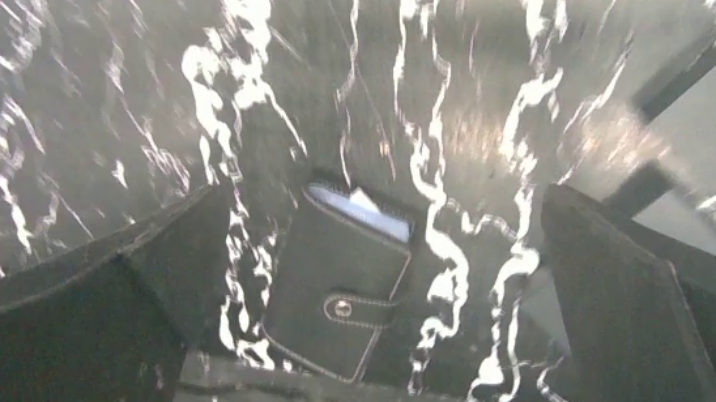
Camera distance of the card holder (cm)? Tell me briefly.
That's 35.4 cm.
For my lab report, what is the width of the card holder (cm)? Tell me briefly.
Just about 7.9 cm.
